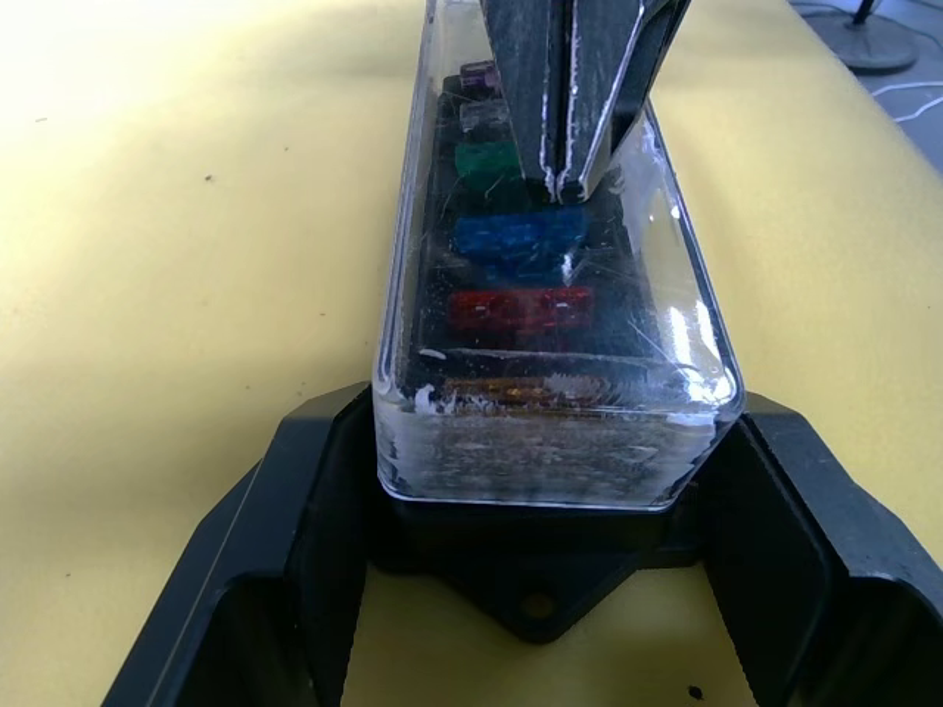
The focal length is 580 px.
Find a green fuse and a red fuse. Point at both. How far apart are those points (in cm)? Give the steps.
Green fuse: at (486, 165), depth ~ 8.0 cm
Red fuse: at (525, 312), depth ~ 6.9 cm
Offset in the image plane ~ 2.1 cm
Depth offset = 8.0 - 6.9 = 1.1 cm
Total distance = sqrt(offset in the image plane**2 + depth offset**2) = sqrt(2.1**2 + 1.1**2) = 2.4 cm
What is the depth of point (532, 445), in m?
0.065
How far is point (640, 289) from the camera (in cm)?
7.3
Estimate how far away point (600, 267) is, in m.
0.074
